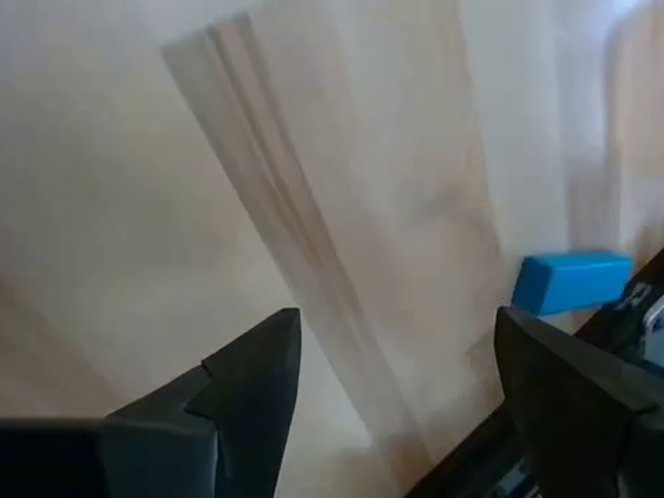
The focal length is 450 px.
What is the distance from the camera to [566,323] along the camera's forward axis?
0.231m

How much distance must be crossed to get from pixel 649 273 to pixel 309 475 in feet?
0.752

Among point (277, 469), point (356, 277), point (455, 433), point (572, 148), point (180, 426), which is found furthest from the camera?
point (455, 433)

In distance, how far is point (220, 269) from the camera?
125 mm

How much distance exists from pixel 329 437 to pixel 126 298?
9.7 cm

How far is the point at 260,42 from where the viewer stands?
0.109 m

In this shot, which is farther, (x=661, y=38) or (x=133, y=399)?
(x=661, y=38)

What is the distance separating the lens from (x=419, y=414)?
19.5 centimetres

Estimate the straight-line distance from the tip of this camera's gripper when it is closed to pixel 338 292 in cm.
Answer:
4.2

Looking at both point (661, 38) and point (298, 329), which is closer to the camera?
point (298, 329)

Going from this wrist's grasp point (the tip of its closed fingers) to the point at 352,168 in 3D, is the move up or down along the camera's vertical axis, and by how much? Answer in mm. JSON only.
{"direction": "up", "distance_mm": 43}

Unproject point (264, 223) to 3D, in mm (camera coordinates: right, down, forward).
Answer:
(-19, -7, 126)

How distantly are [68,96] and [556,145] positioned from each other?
0.170 meters

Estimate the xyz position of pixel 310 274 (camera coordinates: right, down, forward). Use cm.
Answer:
(-0.7, 0.8, 14.0)

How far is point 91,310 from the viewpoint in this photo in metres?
0.111

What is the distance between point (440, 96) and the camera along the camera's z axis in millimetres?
142

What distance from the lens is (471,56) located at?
142 mm

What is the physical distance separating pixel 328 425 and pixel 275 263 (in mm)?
73

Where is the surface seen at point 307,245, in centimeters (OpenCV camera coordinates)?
(-0.7, -0.1, 13.6)

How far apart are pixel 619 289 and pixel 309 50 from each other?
20.1 cm

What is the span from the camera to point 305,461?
168mm

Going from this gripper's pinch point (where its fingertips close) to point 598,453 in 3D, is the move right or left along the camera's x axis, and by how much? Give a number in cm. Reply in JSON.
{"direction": "right", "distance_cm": 2.4}

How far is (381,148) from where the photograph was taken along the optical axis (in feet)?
0.450

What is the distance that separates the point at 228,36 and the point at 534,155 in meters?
0.127

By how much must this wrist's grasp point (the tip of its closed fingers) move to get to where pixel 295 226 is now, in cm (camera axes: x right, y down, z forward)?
(-2.6, -2.6, 2.3)

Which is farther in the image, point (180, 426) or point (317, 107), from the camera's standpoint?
point (317, 107)

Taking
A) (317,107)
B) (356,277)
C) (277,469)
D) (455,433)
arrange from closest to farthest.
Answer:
(277,469)
(317,107)
(356,277)
(455,433)
